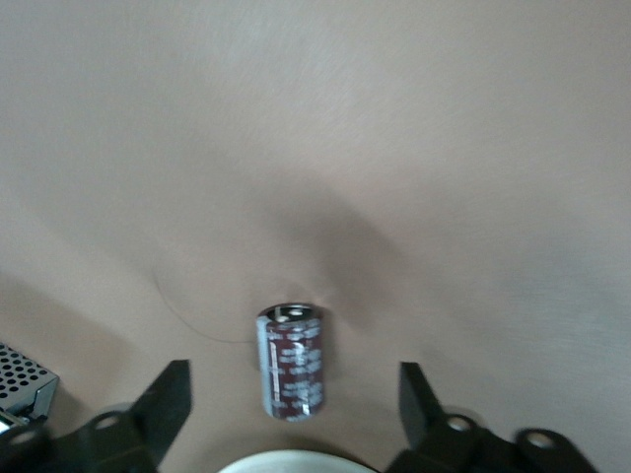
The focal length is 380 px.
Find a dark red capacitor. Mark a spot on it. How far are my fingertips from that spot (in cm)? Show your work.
Where the fingertips would meet: at (294, 385), depth ≈ 16.4 cm
Dark red capacitor: at (291, 374), depth ≈ 16.9 cm
Ahead = object depth − fingertip depth = 16.9 − 16.4 = 0.5 cm
Right of the fingertips ≈ -0.2 cm
Down from the fingertips ≈ -0.3 cm
Straight-line distance = √(ahead² + right² + down²) = √(0.5² + (-0.2)² + (-0.3)²) = 0.6 cm
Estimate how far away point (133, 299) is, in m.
0.21
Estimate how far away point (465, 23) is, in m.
0.15
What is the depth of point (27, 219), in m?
0.21
